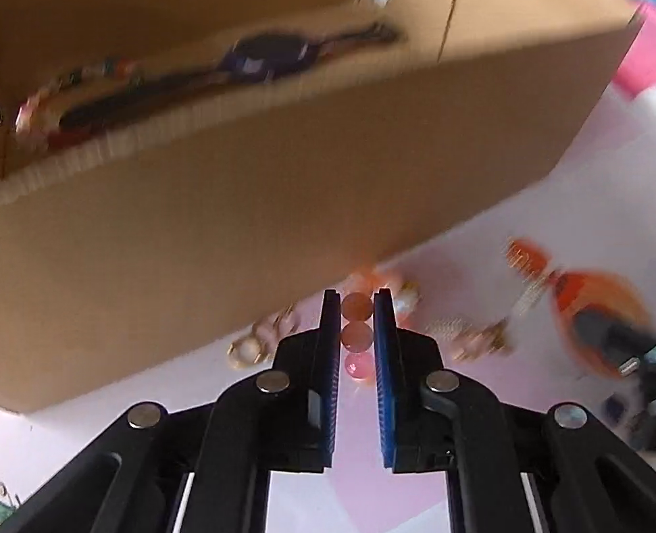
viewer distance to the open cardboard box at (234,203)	88 mm
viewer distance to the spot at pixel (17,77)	209 mm
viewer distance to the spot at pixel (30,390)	119 mm
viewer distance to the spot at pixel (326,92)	72 mm
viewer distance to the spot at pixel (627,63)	268 mm
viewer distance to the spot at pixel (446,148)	117 mm
